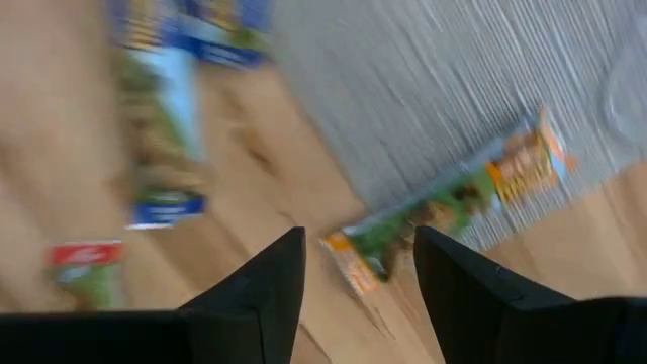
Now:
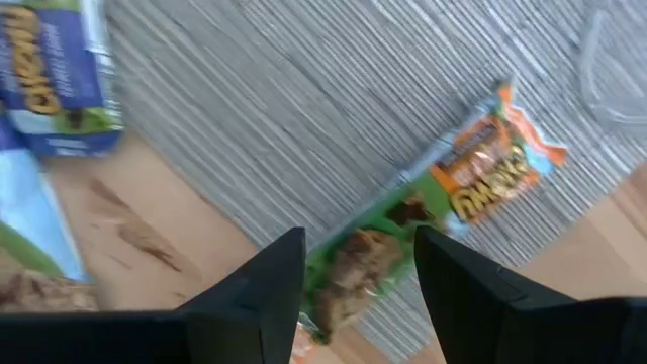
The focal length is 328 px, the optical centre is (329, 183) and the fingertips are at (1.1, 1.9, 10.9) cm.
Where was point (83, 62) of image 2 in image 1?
out of view
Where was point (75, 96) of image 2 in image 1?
[244, 17]
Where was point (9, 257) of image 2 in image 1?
[159, 130]
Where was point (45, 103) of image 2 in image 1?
[219, 16]
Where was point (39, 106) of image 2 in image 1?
[214, 19]
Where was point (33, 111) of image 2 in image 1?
[207, 22]
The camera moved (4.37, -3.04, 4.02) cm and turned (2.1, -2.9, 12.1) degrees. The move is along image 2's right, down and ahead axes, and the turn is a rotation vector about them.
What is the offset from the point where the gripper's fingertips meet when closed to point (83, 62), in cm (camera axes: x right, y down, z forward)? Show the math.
In image 1: out of view, so can't triangulate
Depth by eye ≈ 11.1 cm
Right of the camera = (x - centre x) · depth / focal length = (83 - 329) · 11.1 / 328 = -8.3 cm
Down from the camera = (y - centre y) · depth / focal length = (62 - 183) · 11.1 / 328 = -4.1 cm
From the fingertips = (right, down, depth) - fingertips = (-8.3, -4.1, 11.1) - (1.1, 1.9, 10.9) = (-9.4, -6.0, 0.2) cm
Would the fingertips close on that exact spot? no
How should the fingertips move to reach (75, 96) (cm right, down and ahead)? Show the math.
In image 1: (244, 17)
Lens distortion: small
Corrected for the turn = (244, 17) rotated by (-2.1, 2.9, -12.1) degrees = (232, 53)
Disparity in x = 232 - 75 = 157 px
Pixels from centre = 232 - 329 = -97 px
Depth = (focal length · move right - pixels from centre · move ahead) / disparity = (328 · 4.37 - (-97) · 4.02) / 157 = (1433.36 - (-389.94)) / 157 = 1823.3 / 157 = 11.6 cm
Right of the camera = (x - centre x) · depth / focal length = (75 - 329) · 11.6 / 328 = -9.0 cm
Down from the camera = (y - centre y) · depth / focal length = (96 - 183) · 11.6 / 328 = -3.1 cm
From the fingertips = (right, down, depth) - fingertips = (-9.0, -3.1, 11.6) - (1.1, 1.9, 10.9) = (-10.1, -5.0, 0.7) cm
Would the fingertips close on that exact spot? no
